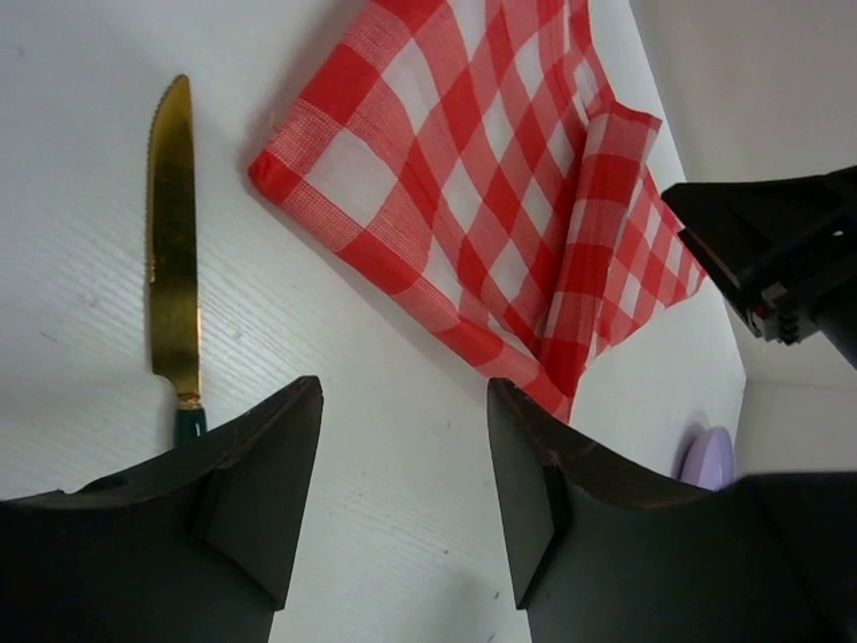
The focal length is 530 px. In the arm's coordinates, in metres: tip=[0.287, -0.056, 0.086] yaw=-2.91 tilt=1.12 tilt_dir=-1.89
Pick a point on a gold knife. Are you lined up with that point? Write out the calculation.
Gold knife: pixel (174, 307)
Going straight down, the gripper lands at: (260, 369)
Offset right in the image: about -0.035 m
Offset up in the image: about 0.024 m
Image right, in the arm's axes = (cos(yaw), sin(yaw)) = (cos(-2.91), sin(-2.91)) = (-0.973, -0.230)
Image up, in the arm's axes = (-sin(yaw), cos(yaw)) = (0.230, -0.973)
Move = offset right * image right + offset up * image up = -0.035 * (-0.973, -0.230) + 0.024 * (0.230, -0.973) = (0.040, -0.015) m
New position = tip + move = (0.287, -0.056) + (0.040, -0.015) = (0.327, -0.071) m
Distance to move = sqrt(0.040^2 + (-0.015)^2) = 0.043 m
Lined up (within 0.02 m)? 0.043 >= 0.02, so no
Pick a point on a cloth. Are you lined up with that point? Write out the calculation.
Cloth: pixel (459, 153)
Going straight down, the gripper lands at: (260, 369)
Offset right in the image: about 0.101 m
Offset up in the image: about 0.105 m
Image right, in the arm's axes = (cos(yaw), sin(yaw)) = (cos(-2.91), sin(-2.91)) = (-0.973, -0.230)
Image up, in the arm's axes = (-sin(yaw), cos(yaw)) = (0.230, -0.973)
Move = offset right * image right + offset up * image up = 0.101 * (-0.973, -0.230) + 0.105 * (0.230, -0.973) = (-0.074, -0.125) m
New position = tip + move = (0.287, -0.056) + (-0.074, -0.125) = (0.213, -0.181) m
Distance to move = sqrt((-0.074)^2 + (-0.125)^2) = 0.145 m
Lined up (within 0.02 m)? 0.145 >= 0.02, so no
